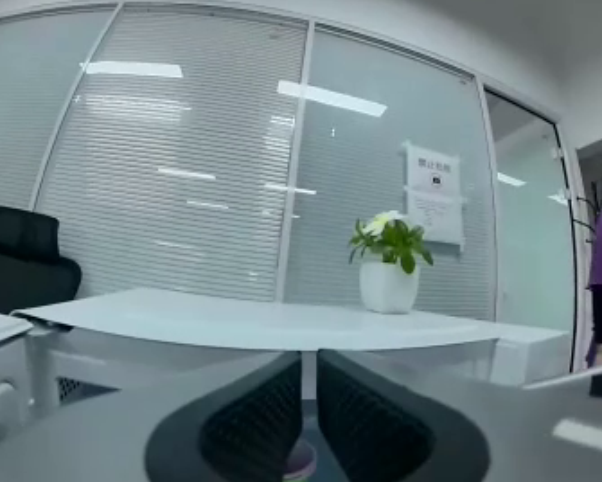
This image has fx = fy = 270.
How far back from the lens is pixel (451, 292)? Answer in mm.
1174 mm
Depth to pixel (175, 114), please. Answer in mm.
1031 mm
Pixel (277, 58) is how far from pixel (79, 391)? Answer in mm.
1418 mm
Is pixel (292, 27) at a shallower depth than pixel (259, 261)? True or false?
false
